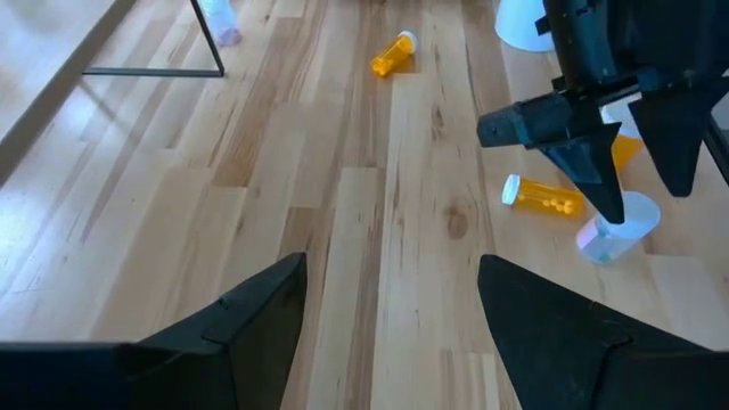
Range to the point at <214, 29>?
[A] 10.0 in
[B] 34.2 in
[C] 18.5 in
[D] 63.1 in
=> [C]
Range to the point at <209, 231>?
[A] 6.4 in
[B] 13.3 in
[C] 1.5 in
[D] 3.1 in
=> [B]
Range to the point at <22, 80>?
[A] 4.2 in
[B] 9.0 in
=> [B]
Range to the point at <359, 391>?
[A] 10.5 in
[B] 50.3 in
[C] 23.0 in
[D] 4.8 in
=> [A]
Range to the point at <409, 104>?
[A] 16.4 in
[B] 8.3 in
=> [A]
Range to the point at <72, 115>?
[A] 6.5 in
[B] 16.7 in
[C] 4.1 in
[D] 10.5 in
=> [B]
